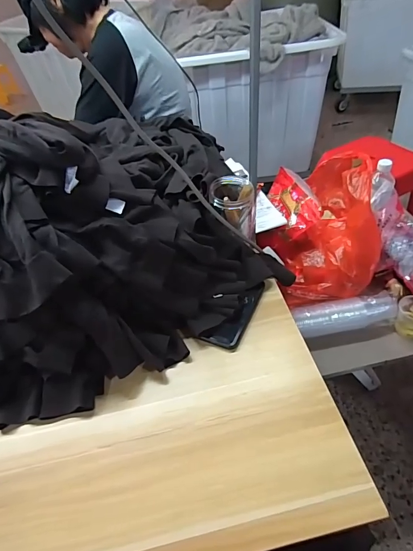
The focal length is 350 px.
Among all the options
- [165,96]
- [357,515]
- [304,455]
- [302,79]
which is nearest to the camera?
[357,515]

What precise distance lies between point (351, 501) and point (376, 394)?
2.852 feet

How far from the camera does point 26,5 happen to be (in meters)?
0.937

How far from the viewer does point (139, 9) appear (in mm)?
2058

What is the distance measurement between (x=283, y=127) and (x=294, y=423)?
4.871 feet

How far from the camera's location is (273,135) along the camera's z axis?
1674mm

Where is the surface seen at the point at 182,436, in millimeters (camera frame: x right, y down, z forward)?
(-33, 222, 485)

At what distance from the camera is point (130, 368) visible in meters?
0.537

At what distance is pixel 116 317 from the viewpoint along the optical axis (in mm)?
529

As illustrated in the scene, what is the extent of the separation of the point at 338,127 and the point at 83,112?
2.127m

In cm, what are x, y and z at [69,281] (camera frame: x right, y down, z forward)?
(-19.1, 0.8, 48.9)

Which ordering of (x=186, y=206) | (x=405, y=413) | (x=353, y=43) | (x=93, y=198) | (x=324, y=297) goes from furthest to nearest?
(x=353, y=43), (x=405, y=413), (x=324, y=297), (x=186, y=206), (x=93, y=198)

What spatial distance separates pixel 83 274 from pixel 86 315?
5.9 centimetres

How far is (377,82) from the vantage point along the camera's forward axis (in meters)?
2.311

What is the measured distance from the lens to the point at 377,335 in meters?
0.750

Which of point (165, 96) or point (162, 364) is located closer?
point (162, 364)

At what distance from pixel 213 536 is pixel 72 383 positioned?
0.276 m

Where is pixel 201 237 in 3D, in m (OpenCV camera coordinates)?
(-0.009, -0.069, 0.631)

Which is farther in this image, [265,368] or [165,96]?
[165,96]

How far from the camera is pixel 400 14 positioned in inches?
80.47

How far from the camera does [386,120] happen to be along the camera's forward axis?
90.62 inches

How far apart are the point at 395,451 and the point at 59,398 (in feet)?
3.337

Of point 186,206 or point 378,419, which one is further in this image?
point 378,419
